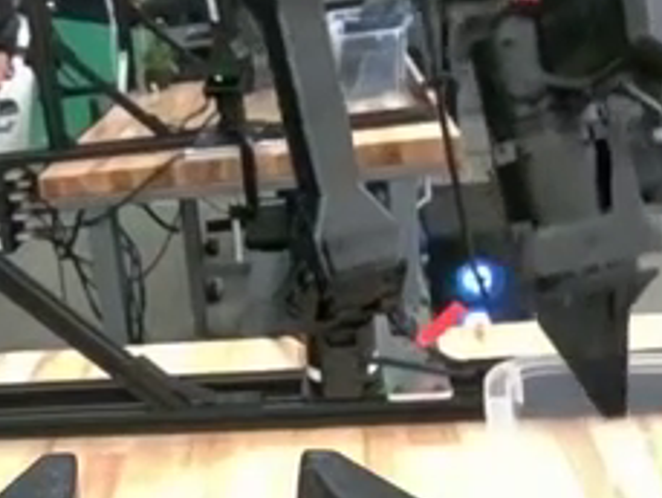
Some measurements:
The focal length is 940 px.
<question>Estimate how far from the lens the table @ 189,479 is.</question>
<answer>Roughly 700 mm from the viewpoint.</answer>
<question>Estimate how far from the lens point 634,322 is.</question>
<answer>Roughly 919 mm from the viewpoint.</answer>
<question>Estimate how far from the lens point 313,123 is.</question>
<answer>Roughly 723 mm from the viewpoint.</answer>
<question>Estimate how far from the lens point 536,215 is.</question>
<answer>Roughly 501 mm from the viewpoint.</answer>
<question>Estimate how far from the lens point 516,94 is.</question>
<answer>Roughly 507 mm from the viewpoint.</answer>
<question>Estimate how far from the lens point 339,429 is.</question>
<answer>Roughly 760 mm from the viewpoint.</answer>
